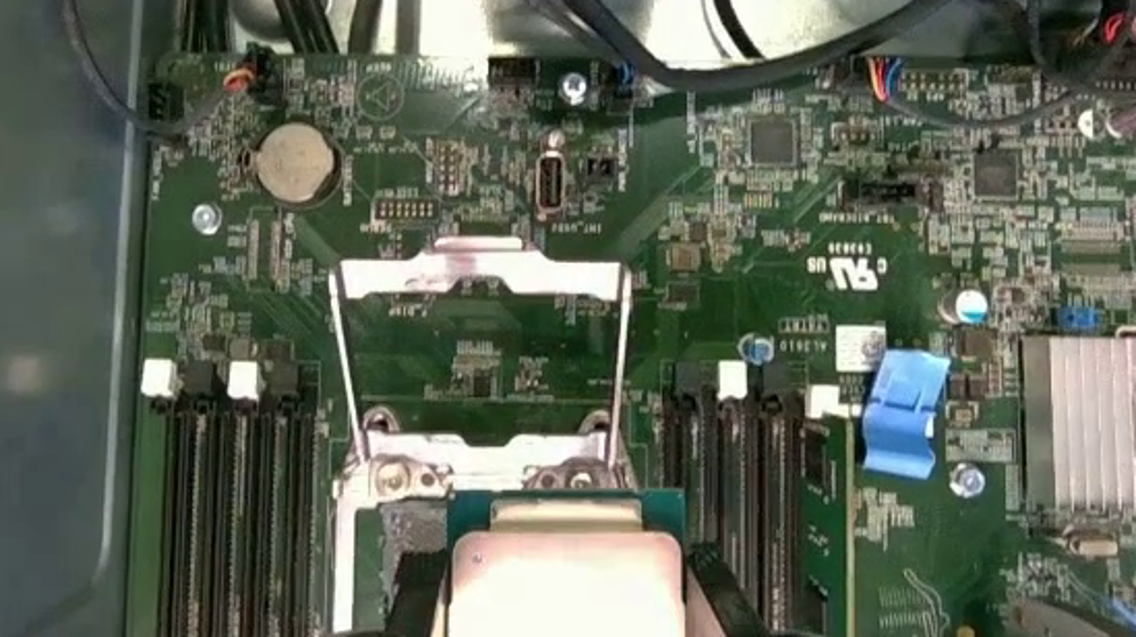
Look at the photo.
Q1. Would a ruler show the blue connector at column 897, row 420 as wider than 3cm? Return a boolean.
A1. False

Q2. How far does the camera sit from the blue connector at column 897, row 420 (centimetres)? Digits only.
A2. 20.3

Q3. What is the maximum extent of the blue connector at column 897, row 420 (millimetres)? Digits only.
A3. 30

